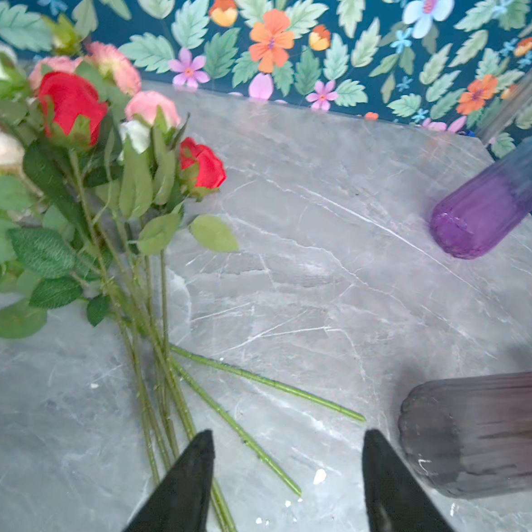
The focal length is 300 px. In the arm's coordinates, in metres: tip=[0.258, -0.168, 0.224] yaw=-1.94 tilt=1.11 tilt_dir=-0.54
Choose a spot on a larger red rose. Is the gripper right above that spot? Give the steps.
Larger red rose: at (74, 97)
Going straight down, the gripper lands at: (214, 480)
Offset right in the image ~ -0.176 m
Offset up in the image ~ 0.262 m
Image right, in the arm's axes = (cos(yaw), sin(yaw)) = (cos(-1.94), sin(-1.94)) = (-0.361, -0.933)
Image up, in the arm's axes = (-sin(yaw), cos(yaw)) = (0.933, -0.361)
Move = offset right * image right + offset up * image up = -0.176 * (-0.361, -0.933) + 0.262 * (0.933, -0.361) = (0.308, 0.070) m
Goal = tip + move = (0.258, -0.168) + (0.308, 0.070) = (0.566, -0.098) m
Length of the move = sqrt(0.308**2 + 0.070**2) = 0.316 m
Lined up (within 0.02 m)? 0.316 >= 0.02, so no
